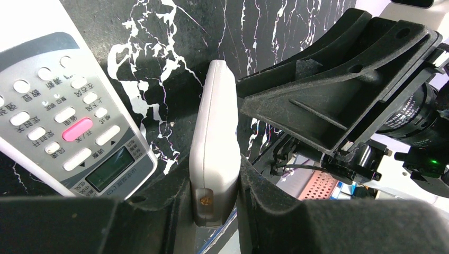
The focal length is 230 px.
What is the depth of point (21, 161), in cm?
9.9
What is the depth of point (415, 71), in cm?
15.1
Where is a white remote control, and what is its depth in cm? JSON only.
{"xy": [214, 158], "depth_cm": 9.0}
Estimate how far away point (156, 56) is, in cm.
15.2
